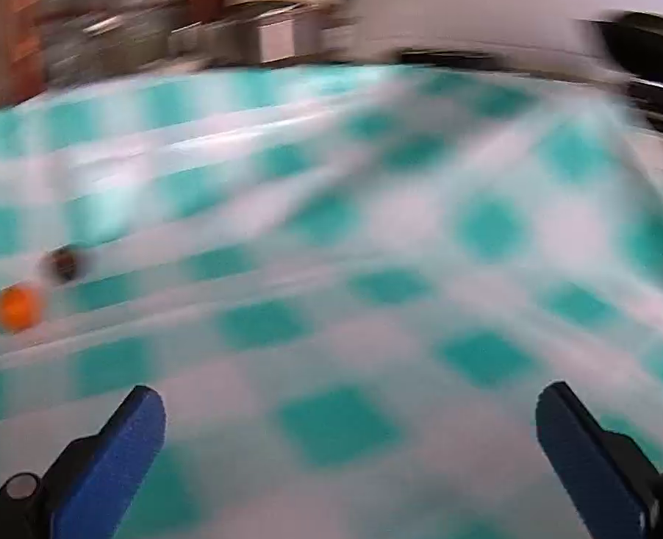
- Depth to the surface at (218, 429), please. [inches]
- 8.8 inches
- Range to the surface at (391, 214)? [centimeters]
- 40.4 centimeters
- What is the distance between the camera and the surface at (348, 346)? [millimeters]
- 287 millimeters
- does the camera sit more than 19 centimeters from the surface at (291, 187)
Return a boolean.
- true
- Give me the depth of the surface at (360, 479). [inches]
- 7.7 inches
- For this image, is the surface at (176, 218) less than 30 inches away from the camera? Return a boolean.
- true
